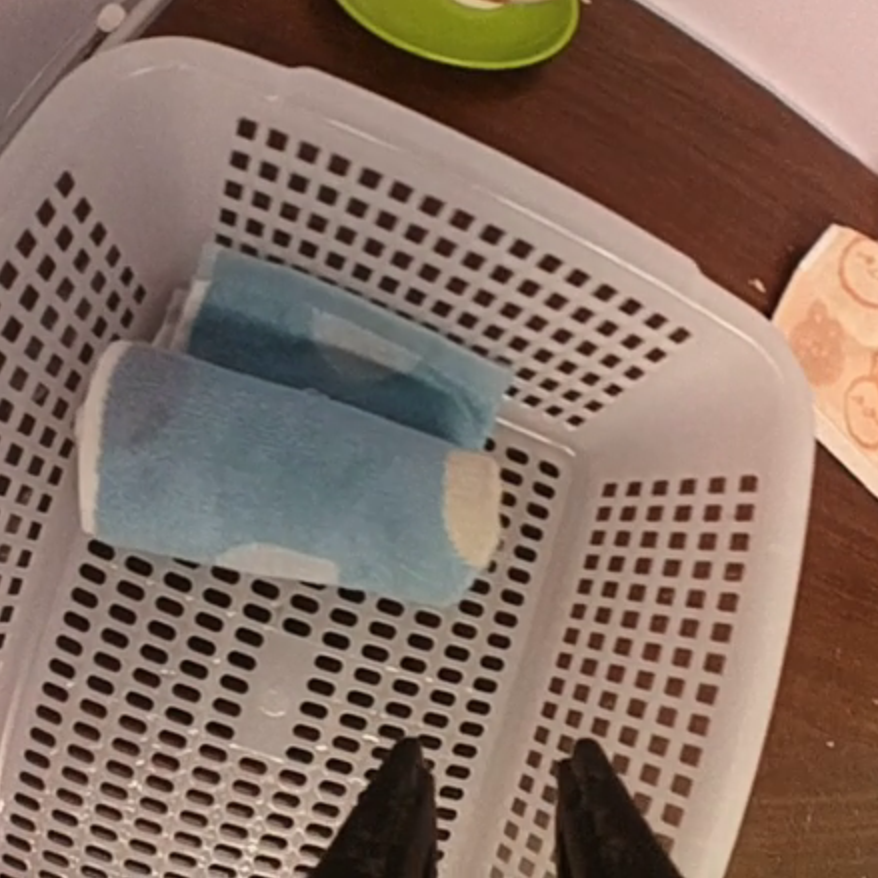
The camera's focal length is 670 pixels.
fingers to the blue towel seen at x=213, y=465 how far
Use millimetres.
128 mm.
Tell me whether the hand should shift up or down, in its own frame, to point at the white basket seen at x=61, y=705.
Down.
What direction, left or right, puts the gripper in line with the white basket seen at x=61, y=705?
Left.
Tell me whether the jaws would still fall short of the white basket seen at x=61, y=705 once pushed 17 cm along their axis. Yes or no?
No.
